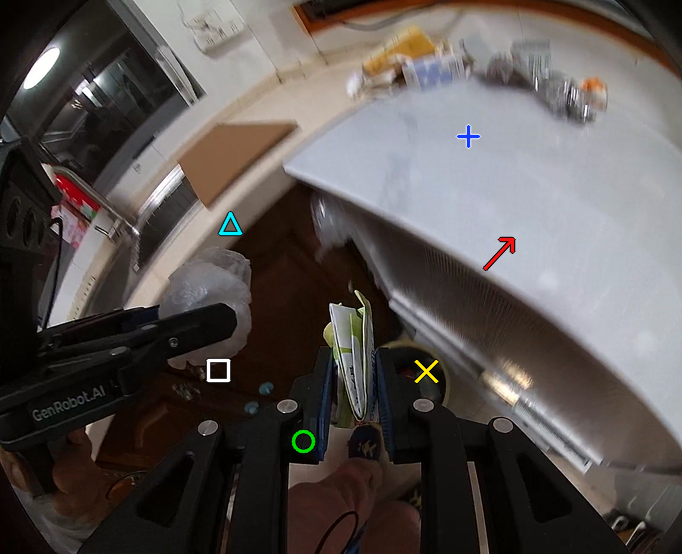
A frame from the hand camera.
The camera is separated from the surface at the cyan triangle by 31.2cm.
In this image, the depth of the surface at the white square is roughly 44.5cm.
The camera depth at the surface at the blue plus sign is 19.1cm.
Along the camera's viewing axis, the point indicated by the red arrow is 13.8cm out.
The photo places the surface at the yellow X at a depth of 73.2cm.
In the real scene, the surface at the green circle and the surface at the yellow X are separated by 75.2cm, point to point.
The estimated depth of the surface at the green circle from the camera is 6.5cm.
